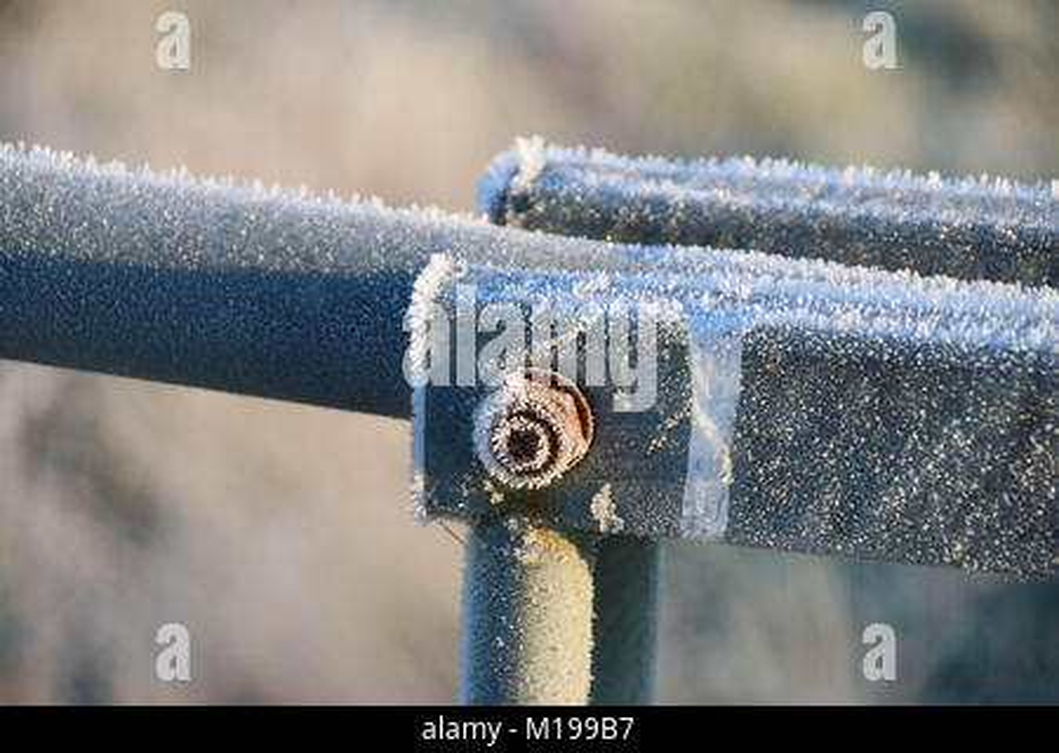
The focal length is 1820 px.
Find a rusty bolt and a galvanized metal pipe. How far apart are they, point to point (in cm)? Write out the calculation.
Rusty bolt: at (533, 429), depth ≈ 35.3 cm
Galvanized metal pipe: at (525, 615), depth ≈ 37.7 cm
Gap across the image ≈ 3.9 cm
Depth gap = 37.7 - 35.3 = 2.4 cm
Distance = √(gap across the image² + depth gap²) = √(3.9² + 2.4²) = 4.6 cm
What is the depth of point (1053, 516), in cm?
34.6
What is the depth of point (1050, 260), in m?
0.42
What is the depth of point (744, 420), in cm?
35.3
